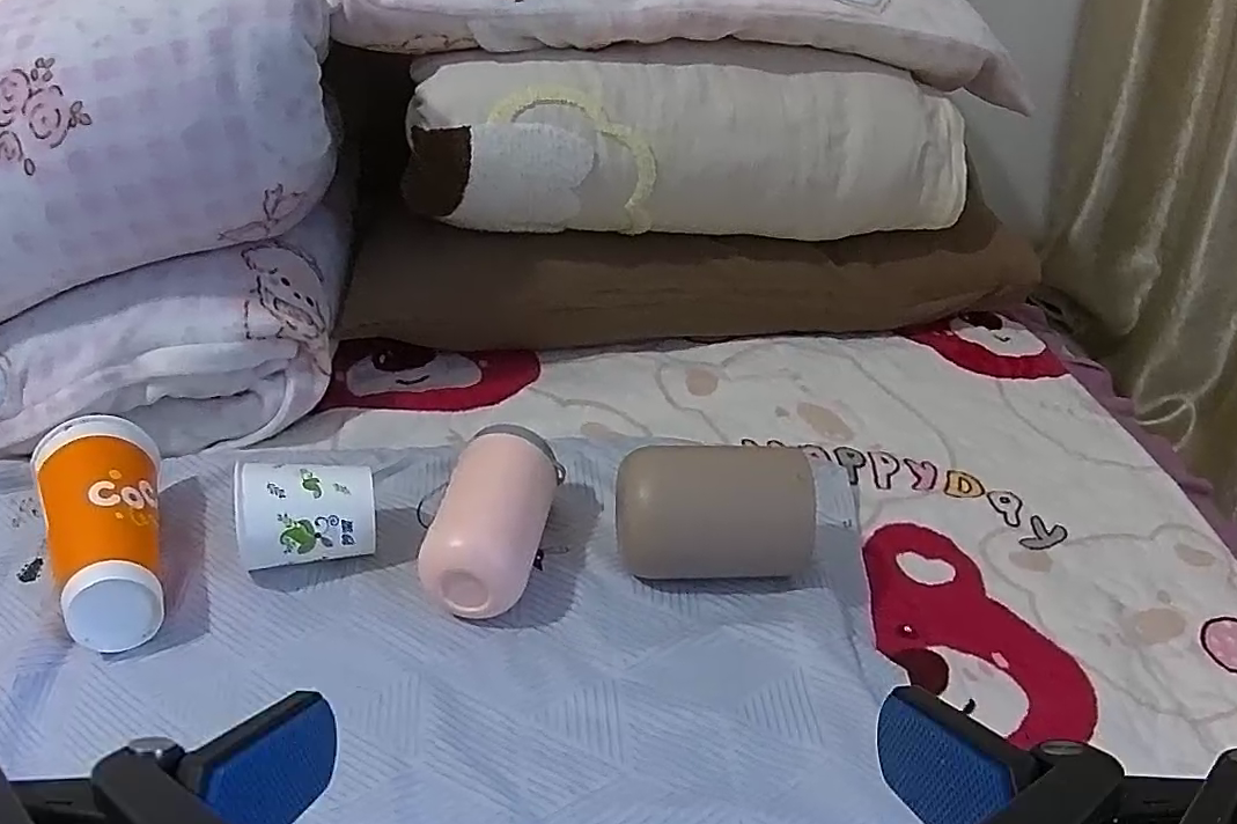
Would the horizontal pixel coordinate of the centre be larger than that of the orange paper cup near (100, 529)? yes
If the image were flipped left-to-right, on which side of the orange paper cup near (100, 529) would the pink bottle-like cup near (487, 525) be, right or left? left
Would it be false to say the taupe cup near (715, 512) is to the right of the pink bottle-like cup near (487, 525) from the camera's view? no
